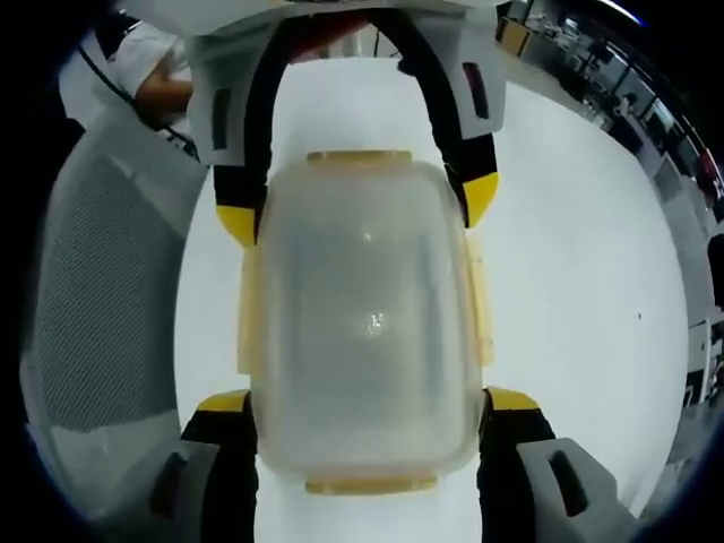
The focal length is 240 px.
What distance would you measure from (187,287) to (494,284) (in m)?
0.27

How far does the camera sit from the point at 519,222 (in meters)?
0.20

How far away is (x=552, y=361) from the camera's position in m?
0.16

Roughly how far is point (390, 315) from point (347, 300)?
1.03 inches

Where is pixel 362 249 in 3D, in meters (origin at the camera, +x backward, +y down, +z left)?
(-0.146, -0.018, 0.002)

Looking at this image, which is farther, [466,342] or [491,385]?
[491,385]

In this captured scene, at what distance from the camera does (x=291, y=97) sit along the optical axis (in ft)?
0.83

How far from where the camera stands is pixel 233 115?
0.225 feet

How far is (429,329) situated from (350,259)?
0.06m

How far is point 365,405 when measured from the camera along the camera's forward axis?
119mm

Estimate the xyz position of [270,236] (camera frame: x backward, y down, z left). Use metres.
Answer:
(-0.135, -0.025, 0.057)

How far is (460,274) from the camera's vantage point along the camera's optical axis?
0.14 m

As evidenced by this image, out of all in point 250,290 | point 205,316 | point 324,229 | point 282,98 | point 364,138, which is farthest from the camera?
point 282,98

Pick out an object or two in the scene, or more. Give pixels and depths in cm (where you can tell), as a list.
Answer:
- container [362, 328]: 13.4 cm
- chair [102, 306]
- person [136, 68]

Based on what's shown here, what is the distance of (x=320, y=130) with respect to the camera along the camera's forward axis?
0.748 ft

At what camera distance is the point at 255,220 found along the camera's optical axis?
0.371 feet

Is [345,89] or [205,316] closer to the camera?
[205,316]

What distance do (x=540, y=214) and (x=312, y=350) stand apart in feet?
0.85
